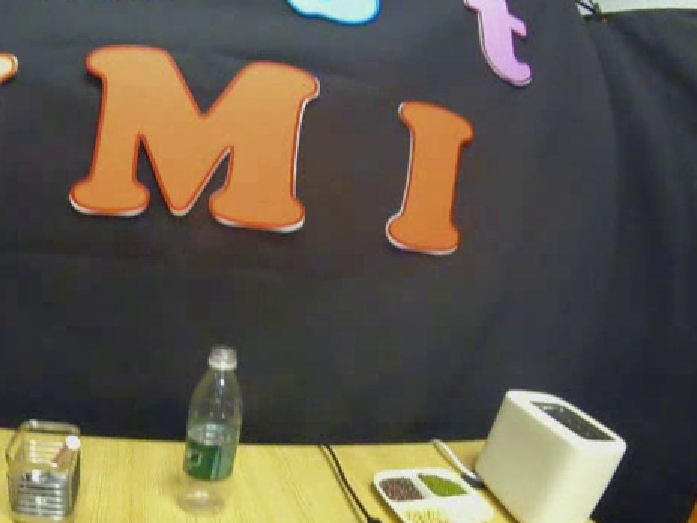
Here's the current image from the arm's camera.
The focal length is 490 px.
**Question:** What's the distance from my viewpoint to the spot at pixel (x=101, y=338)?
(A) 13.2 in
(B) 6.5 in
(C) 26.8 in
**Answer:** (C) 26.8 in

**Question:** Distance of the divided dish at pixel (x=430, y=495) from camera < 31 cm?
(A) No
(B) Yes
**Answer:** (A) No

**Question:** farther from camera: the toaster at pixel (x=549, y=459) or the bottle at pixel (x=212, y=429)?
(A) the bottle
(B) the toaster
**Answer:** (B) the toaster

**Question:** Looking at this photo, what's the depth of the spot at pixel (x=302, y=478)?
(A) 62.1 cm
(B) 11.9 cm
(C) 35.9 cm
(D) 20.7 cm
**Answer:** (A) 62.1 cm

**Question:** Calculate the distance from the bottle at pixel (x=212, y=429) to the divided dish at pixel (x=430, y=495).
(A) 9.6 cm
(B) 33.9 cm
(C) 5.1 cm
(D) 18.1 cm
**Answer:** (B) 33.9 cm

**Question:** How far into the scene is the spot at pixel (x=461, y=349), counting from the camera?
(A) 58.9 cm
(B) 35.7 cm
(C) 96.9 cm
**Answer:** (C) 96.9 cm

